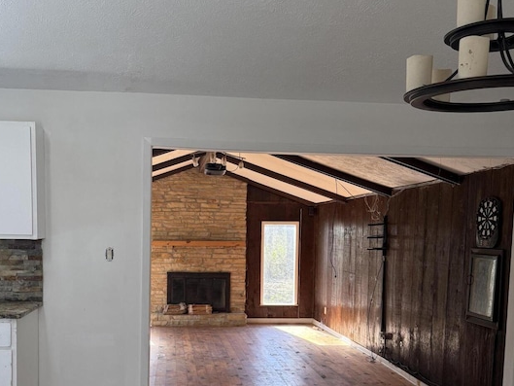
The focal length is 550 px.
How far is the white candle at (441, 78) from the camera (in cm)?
180.9
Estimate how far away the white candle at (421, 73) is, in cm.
167.5
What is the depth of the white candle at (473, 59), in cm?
145.7
